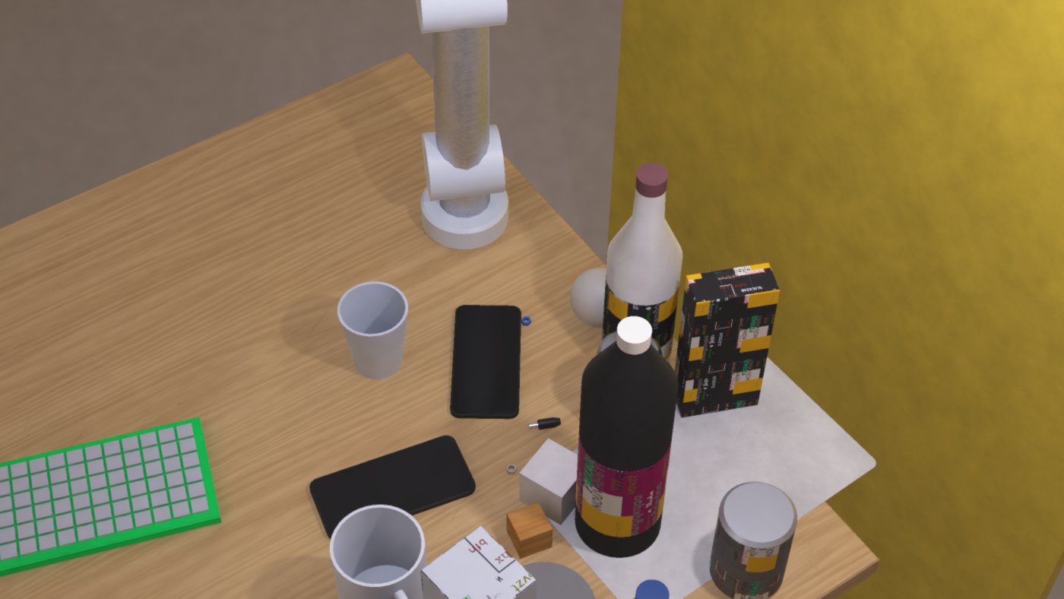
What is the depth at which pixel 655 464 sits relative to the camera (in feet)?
4.93

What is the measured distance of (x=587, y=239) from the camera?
3050 mm

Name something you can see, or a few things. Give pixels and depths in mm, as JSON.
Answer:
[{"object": "can", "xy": [752, 540], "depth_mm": 1504}, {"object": "box", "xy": [724, 338], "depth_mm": 1633}]

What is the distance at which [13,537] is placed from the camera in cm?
161.0

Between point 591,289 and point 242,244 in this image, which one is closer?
point 591,289

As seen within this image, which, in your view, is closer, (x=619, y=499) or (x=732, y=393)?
(x=619, y=499)

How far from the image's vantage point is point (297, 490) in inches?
65.63

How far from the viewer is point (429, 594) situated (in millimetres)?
1376

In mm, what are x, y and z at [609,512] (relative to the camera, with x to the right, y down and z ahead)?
(74, 206, 1557)

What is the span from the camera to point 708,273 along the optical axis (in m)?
1.60

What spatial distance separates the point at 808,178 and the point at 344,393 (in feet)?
2.33

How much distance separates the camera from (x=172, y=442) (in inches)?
66.45

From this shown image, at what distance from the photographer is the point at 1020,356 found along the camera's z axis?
1880 mm

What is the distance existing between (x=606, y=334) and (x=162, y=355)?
49.1 cm

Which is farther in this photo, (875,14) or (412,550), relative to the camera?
(875,14)

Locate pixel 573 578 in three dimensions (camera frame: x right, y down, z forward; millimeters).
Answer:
(41, 276, 1598)

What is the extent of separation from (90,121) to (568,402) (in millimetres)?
1829

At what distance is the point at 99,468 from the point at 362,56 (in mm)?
1844
